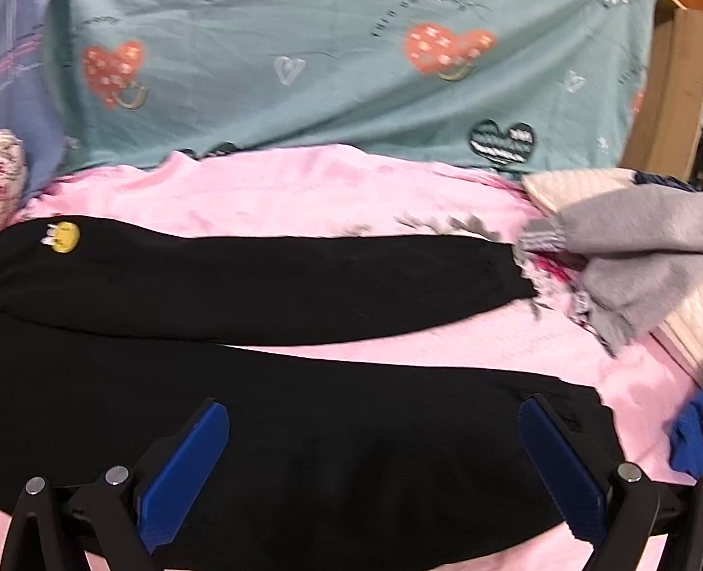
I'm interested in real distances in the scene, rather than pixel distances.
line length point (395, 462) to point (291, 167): 18.0 inches.
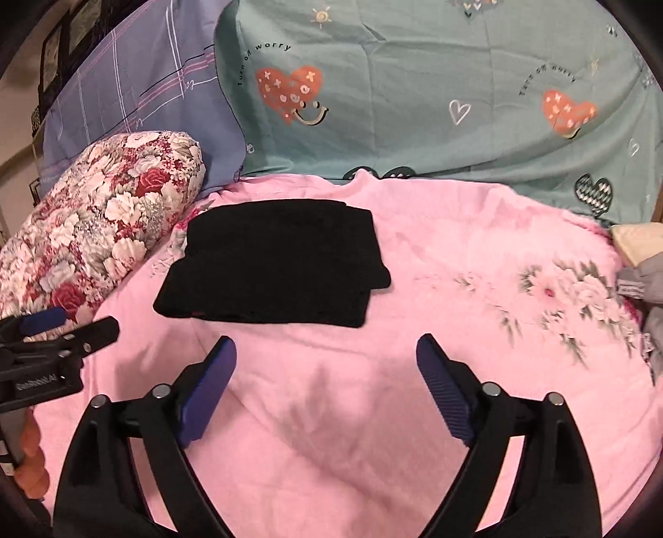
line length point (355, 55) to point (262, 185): 12.6 inches.
